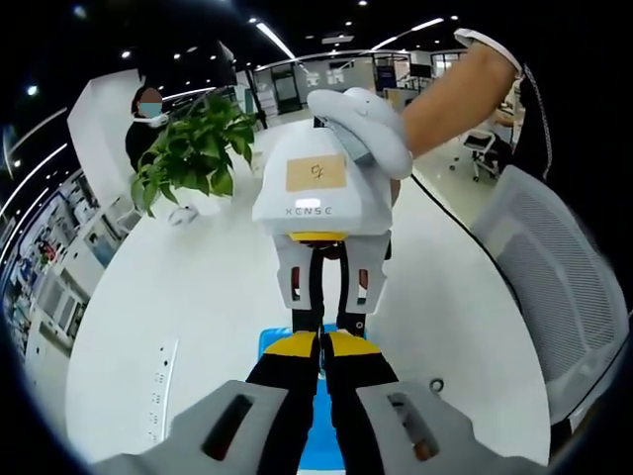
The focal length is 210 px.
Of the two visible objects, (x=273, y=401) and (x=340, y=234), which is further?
(x=340, y=234)

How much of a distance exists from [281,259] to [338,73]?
6.243m

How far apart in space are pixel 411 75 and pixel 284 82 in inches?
136.44

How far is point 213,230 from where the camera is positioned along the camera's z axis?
1.672 ft

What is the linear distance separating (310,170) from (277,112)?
6.549 meters

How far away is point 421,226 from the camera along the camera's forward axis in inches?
15.01

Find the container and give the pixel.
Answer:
(274, 341)

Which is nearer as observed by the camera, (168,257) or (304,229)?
(304,229)

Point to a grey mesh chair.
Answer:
[564,287]

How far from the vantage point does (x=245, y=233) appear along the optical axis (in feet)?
1.539

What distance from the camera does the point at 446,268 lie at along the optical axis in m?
0.298

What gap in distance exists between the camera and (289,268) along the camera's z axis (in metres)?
0.155

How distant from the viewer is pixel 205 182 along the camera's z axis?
429 millimetres

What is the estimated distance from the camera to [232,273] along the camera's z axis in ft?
1.243

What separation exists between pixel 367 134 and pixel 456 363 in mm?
277

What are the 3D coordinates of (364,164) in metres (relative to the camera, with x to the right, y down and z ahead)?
(0.020, -0.034, 0.089)

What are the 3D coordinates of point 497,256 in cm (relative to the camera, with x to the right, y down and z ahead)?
(36.0, 3.6, 30.5)

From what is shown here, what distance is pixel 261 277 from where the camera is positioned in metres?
0.360

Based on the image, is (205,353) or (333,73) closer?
(205,353)
